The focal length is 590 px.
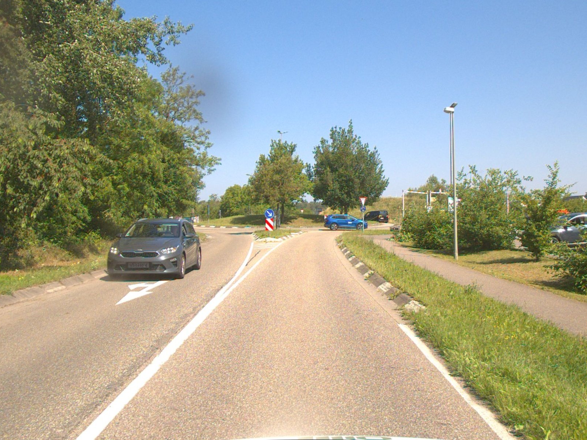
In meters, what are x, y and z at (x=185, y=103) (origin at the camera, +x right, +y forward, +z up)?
(-7.96, 44.01, 8.23)

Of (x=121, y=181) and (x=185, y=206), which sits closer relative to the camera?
(x=121, y=181)

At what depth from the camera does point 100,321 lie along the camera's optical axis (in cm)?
858

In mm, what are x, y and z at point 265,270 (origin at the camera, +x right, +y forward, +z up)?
(-828, 17327, -1388)

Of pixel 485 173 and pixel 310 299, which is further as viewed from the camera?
pixel 485 173

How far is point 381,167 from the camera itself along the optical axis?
234 ft

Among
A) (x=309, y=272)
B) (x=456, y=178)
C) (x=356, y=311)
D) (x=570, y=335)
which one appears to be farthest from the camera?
(x=456, y=178)

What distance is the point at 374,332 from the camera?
7.95m

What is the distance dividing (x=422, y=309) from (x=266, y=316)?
7.74ft

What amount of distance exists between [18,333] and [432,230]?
28.9 metres

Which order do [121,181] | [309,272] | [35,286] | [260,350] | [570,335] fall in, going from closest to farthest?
[260,350], [570,335], [35,286], [309,272], [121,181]

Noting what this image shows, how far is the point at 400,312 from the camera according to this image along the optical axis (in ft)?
31.4

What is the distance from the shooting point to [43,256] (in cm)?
2016

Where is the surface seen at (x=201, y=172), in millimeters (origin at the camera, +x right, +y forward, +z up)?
(-7347, 47585, 3637)

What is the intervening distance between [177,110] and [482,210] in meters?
25.4

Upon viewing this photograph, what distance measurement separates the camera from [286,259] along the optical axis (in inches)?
837

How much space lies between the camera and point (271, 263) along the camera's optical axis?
1945 centimetres

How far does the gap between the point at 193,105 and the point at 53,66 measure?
30213mm

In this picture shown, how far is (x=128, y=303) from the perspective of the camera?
34.3 feet

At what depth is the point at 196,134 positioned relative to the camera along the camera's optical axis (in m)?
45.3

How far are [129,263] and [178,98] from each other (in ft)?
99.1

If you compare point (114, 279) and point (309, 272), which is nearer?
point (114, 279)

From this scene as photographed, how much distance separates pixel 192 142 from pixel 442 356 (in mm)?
40169
